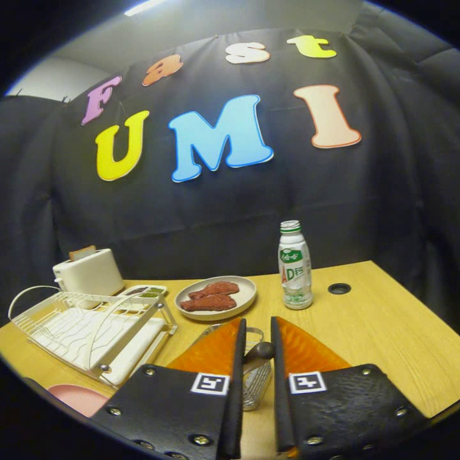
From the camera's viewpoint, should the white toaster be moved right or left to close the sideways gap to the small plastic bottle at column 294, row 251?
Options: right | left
right
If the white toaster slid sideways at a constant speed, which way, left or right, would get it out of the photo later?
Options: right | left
right
